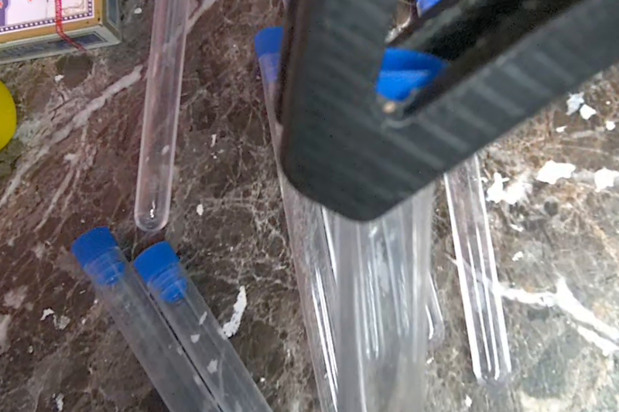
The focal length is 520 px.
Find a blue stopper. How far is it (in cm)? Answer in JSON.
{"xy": [159, 267], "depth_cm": 20.8}
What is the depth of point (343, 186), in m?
0.067
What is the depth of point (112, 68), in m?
0.241
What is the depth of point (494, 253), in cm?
21.2
